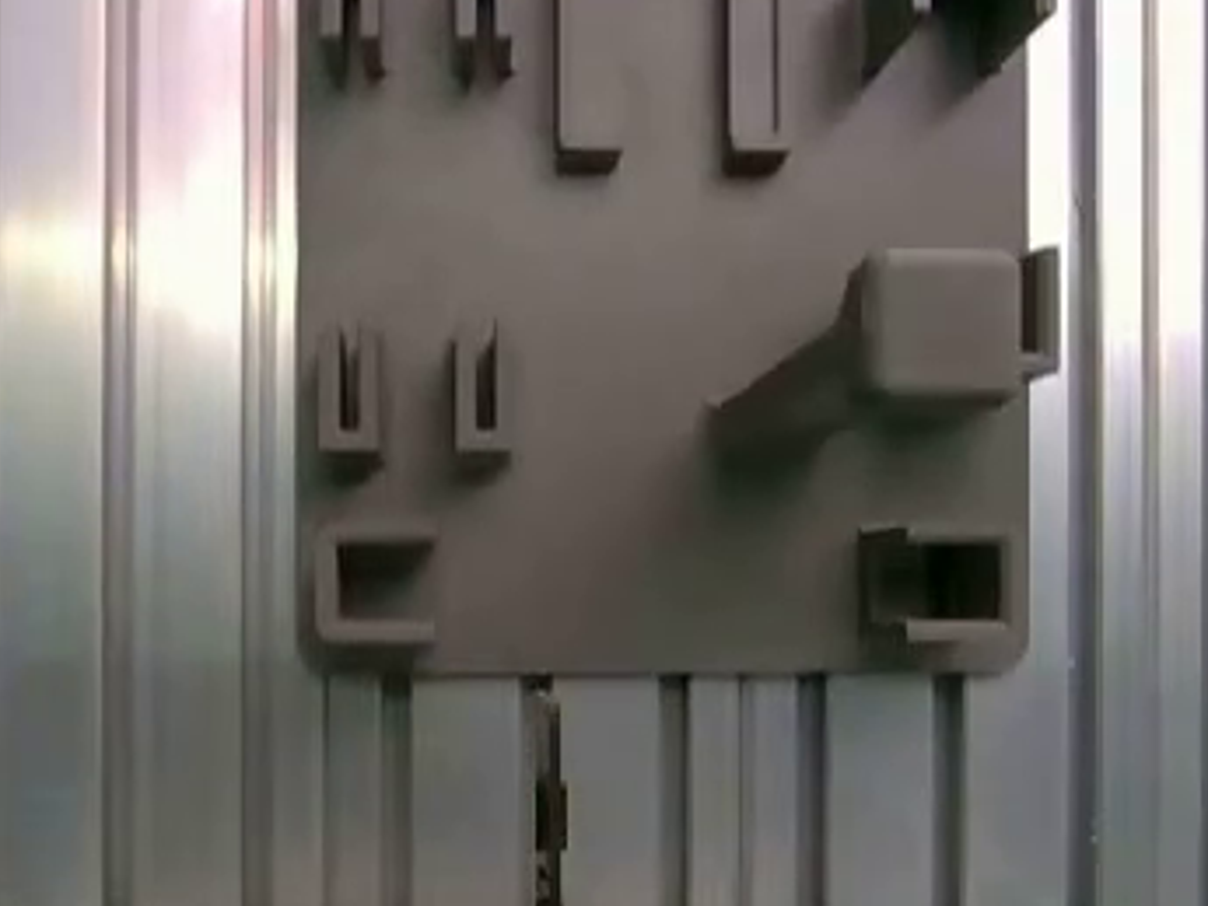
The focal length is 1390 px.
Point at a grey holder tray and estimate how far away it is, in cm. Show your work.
Pixel: (674, 295)
Edge pixels: (298, 285), (1055, 277)
Size in the image = sqrt((1055 - 298)^2 + (285 - 277)^2) = 757 px
Actual size: about 20.1 cm
Depth = focal length * actual size / size in the image = 1390 * 20.1 / 757 = 36.9 cm
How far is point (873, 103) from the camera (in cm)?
39.0
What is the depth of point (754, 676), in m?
0.40
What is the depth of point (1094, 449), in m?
0.40
